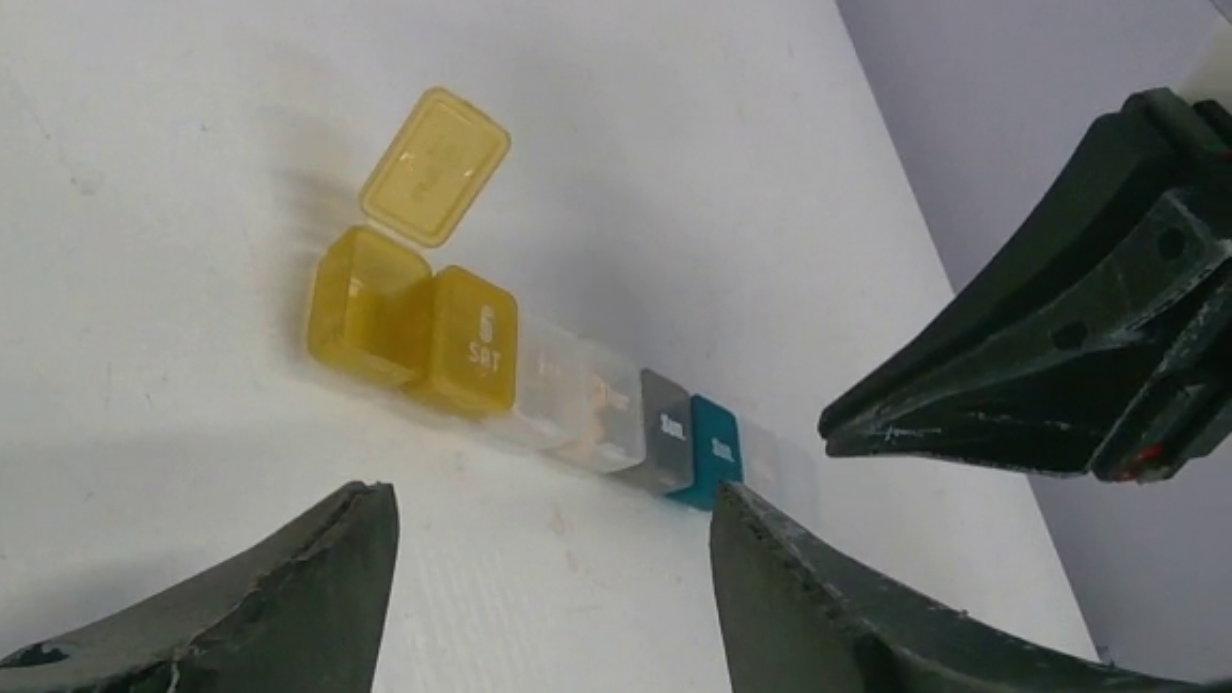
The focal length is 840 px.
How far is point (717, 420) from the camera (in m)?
0.32
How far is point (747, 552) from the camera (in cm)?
11.8
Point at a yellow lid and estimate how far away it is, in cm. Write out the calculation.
Pixel: (450, 144)
Opposite edges: (393, 230), (475, 107)
Size in pixels = sqrt((475 - 393)^2 + (230 - 107)^2) = 148 px
Physical size ≈ 4.1 cm
Distance from the camera = focal length * physical size / size in pixels = 840 * 4.1 / 148 = 23.3 cm
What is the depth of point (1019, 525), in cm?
60.5
